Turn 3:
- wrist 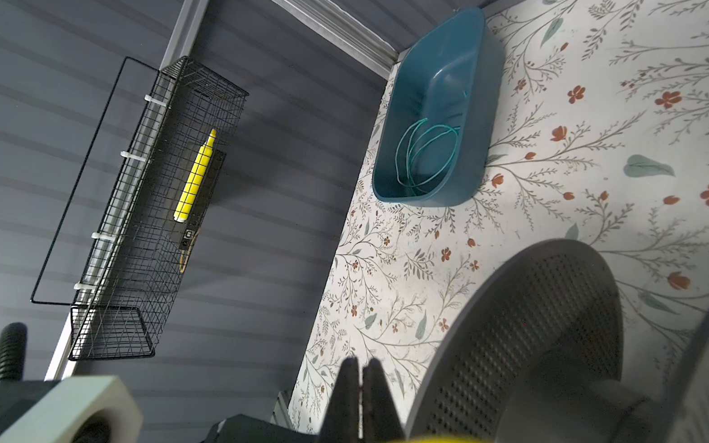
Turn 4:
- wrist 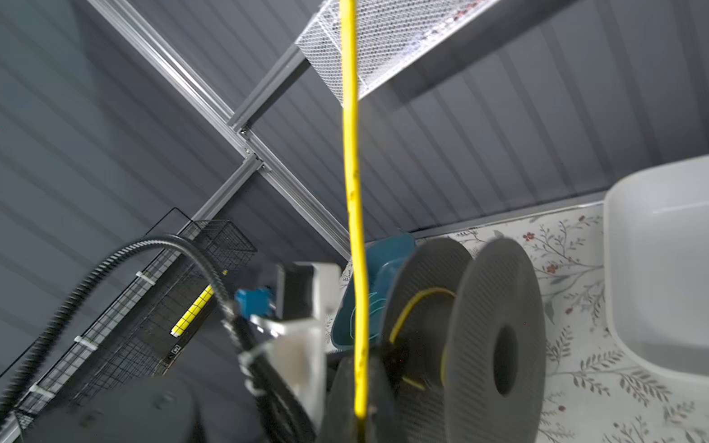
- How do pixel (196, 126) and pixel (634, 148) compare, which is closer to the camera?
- Of pixel (196, 126) and pixel (634, 148), the shallower in depth is pixel (634, 148).
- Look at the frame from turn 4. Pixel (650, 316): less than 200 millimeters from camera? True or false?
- False
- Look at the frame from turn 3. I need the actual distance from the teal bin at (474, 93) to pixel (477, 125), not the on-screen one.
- Measured point to point, the teal bin at (474, 93) and pixel (477, 125) are 33 millimeters apart.
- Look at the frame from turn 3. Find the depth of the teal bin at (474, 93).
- The distance between the lens and the teal bin at (474, 93) is 330 millimeters.
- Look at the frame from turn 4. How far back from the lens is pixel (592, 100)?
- Pixel (592, 100) sits 405 millimeters from the camera.
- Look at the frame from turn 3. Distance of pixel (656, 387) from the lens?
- The camera sees pixel (656, 387) at a depth of 204 millimeters.
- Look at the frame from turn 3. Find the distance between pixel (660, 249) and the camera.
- Along the camera's viewing axis, pixel (660, 249) is 217 millimeters out.
